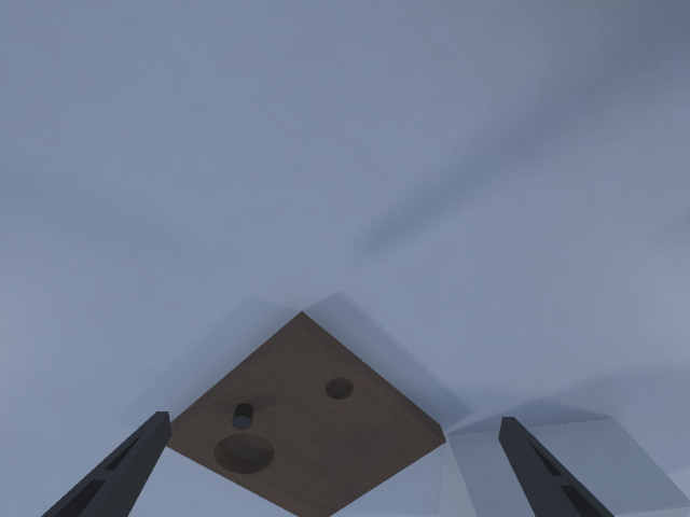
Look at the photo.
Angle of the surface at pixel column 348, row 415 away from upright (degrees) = 90
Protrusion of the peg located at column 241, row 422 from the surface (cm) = 0.7
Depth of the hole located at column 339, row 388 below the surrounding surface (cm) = 0.4
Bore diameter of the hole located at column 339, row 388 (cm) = 1.3
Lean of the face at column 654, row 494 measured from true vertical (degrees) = 0
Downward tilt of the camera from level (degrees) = 65
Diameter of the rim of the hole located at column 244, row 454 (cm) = 2.9
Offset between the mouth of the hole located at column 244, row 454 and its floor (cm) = 0.8
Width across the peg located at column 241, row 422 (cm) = 0.8
